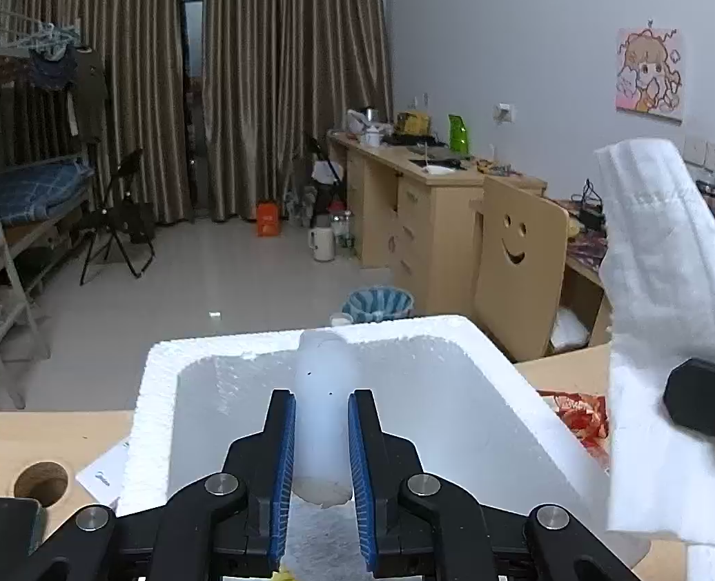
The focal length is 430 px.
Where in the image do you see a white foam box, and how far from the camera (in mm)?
(538, 406), 174 mm

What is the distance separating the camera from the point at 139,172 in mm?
3011

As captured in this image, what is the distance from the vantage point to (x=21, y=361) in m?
1.51

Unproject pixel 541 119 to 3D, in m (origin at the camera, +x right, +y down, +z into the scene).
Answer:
(0.806, -0.729, 1.611)

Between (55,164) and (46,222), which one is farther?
(55,164)

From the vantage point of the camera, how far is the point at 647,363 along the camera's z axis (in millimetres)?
96

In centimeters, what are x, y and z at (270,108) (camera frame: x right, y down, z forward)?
(-66.3, -144.2, 310.0)

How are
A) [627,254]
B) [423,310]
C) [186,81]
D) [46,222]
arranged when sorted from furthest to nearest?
[186,81] → [46,222] → [423,310] → [627,254]

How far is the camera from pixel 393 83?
10.480 ft

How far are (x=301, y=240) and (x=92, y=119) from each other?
1.89m

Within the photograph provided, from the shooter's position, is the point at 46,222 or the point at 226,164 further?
the point at 226,164

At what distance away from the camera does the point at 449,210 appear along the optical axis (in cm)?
156.1

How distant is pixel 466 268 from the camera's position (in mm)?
1694

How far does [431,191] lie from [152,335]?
1.39 meters

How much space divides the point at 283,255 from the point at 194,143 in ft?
4.63

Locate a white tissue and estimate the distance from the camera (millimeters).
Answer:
(669,337), 90 millimeters

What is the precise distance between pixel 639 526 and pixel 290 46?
138.21 inches

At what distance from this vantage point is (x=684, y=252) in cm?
8.5

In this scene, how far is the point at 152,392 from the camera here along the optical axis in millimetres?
169
